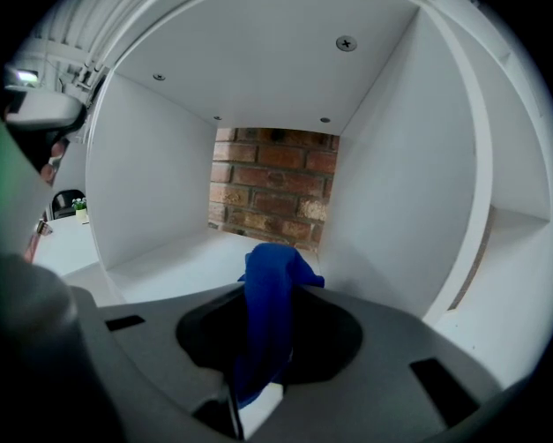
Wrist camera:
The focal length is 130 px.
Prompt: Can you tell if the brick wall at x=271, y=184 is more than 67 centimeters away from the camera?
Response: Nope

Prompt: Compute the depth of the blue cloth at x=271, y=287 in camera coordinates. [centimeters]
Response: 8.5 centimeters

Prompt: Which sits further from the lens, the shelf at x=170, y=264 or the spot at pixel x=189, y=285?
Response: The shelf at x=170, y=264

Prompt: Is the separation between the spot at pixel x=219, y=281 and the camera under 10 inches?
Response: Yep

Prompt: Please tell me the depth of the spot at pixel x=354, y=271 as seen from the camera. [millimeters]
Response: 96 millimeters

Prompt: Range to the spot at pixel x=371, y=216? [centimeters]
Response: 8.4 centimeters

